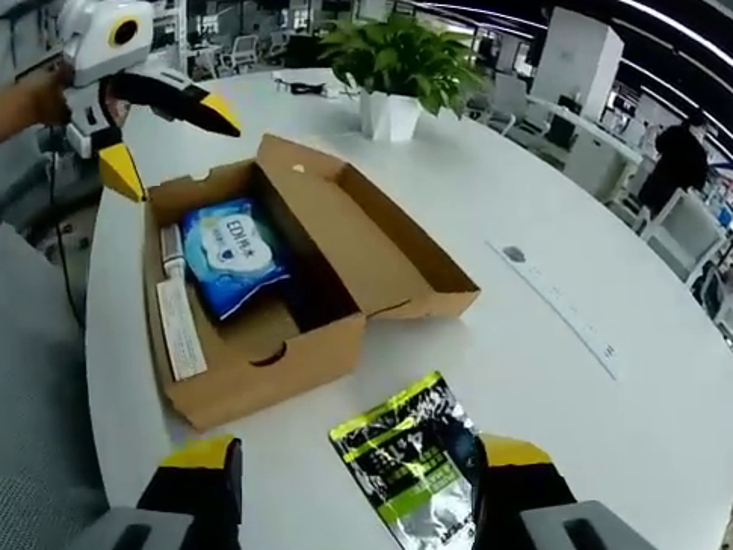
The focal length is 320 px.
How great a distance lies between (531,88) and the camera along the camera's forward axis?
431.5cm

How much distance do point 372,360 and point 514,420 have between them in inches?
6.38

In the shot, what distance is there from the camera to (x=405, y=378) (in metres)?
0.298

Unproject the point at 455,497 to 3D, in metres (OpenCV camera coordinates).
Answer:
(0.078, 0.186, 0.214)

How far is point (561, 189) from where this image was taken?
73.8 cm

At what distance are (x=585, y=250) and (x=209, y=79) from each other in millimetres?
5978

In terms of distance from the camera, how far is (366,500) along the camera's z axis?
210 mm

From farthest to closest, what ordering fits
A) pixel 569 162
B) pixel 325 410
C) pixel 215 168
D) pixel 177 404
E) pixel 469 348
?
pixel 569 162
pixel 215 168
pixel 469 348
pixel 325 410
pixel 177 404

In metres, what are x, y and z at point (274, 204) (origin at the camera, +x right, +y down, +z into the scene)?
(-0.108, -0.084, 0.360)

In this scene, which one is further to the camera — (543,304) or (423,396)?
(543,304)

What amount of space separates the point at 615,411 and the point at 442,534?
0.910 ft

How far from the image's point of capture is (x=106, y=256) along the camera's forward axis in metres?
0.359

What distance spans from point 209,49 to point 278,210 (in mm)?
5823

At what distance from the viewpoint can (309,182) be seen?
0.434 m

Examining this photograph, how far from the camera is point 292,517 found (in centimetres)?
19.1

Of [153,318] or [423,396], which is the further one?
[423,396]

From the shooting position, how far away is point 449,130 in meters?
0.901

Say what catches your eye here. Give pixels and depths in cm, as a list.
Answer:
- blue wipes pack (233, 254): 34.4 cm
- table (596, 398): 29.8 cm
